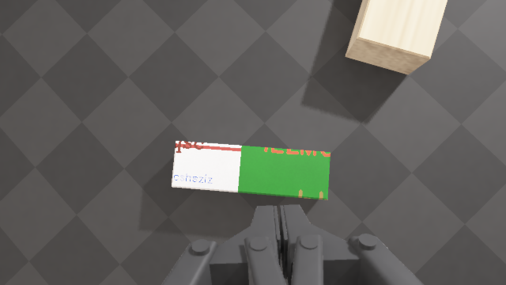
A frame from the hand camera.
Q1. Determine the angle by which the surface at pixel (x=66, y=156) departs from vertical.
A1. around 90 deg

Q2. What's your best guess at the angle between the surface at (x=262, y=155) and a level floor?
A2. around 0 deg

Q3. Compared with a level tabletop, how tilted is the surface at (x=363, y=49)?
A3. around 90 deg

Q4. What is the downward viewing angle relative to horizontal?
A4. around 84 deg

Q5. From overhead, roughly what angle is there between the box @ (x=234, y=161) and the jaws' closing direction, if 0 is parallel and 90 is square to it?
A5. around 7 deg

